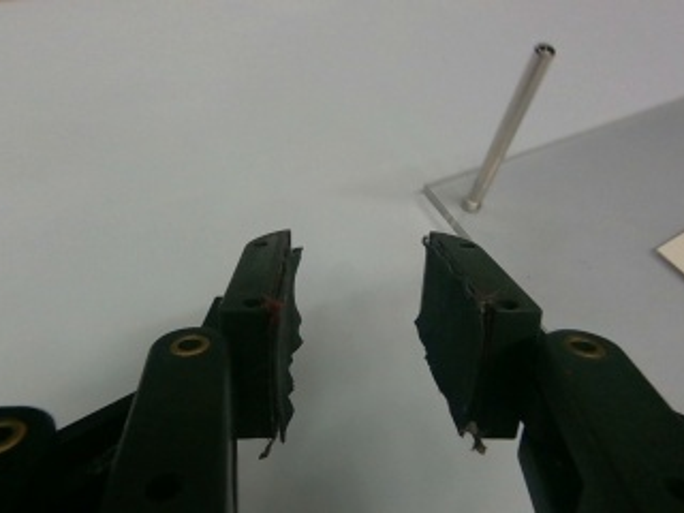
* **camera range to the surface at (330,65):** 9.6 inches
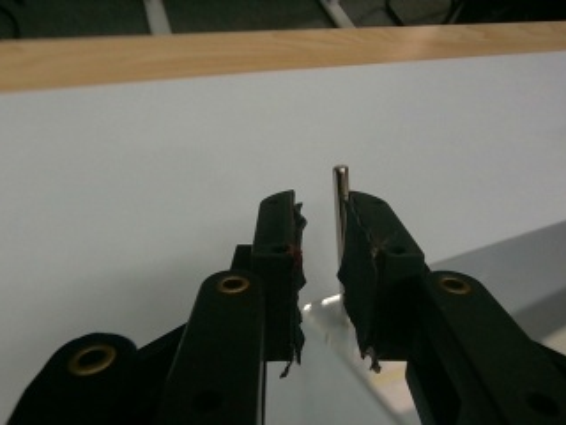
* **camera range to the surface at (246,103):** 9.9 inches
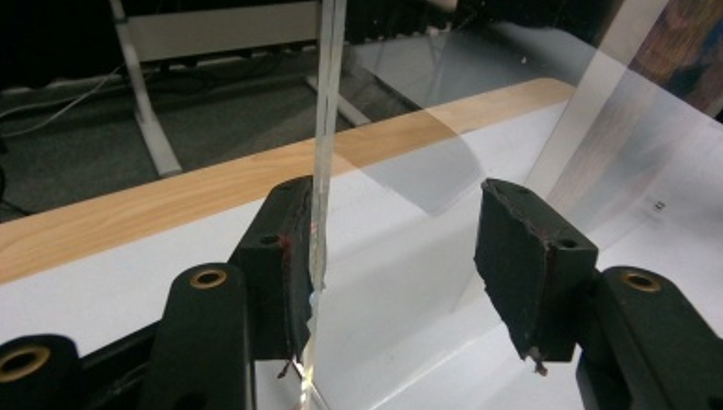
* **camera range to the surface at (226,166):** 14.5 inches
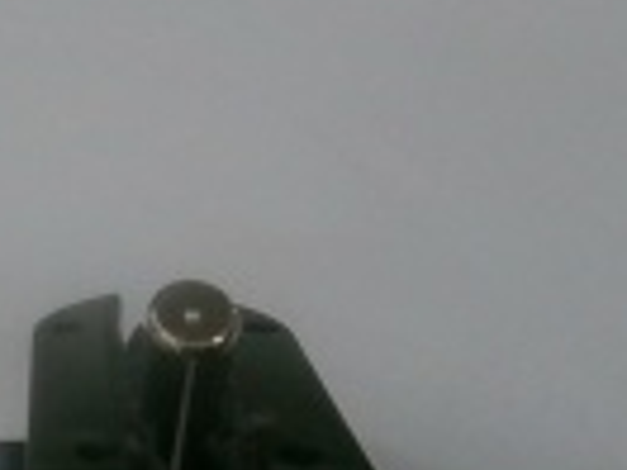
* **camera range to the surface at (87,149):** 6.9 inches
